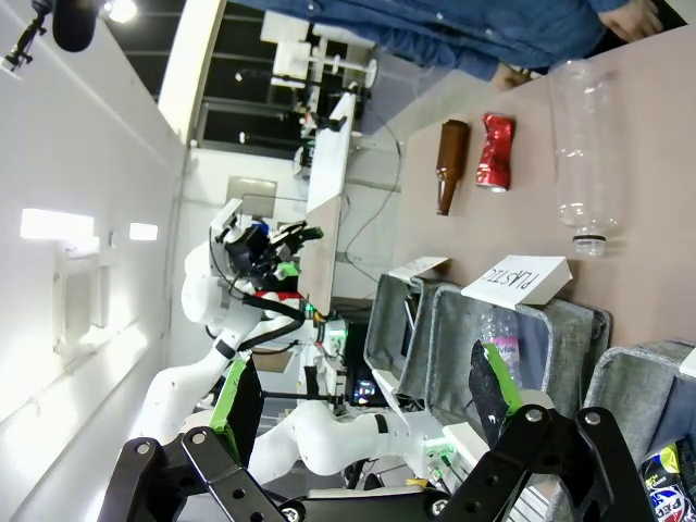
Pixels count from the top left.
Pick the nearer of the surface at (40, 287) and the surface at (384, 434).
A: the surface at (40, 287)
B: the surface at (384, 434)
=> B
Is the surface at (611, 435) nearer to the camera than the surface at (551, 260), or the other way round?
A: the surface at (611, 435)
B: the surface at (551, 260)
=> A
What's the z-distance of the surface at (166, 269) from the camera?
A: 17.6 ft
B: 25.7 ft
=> A
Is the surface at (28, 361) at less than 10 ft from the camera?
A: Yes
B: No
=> A
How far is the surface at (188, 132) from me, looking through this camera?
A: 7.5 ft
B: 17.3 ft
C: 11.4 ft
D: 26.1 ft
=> B
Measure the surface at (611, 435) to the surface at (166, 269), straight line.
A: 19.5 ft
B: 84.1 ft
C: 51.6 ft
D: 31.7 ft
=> A
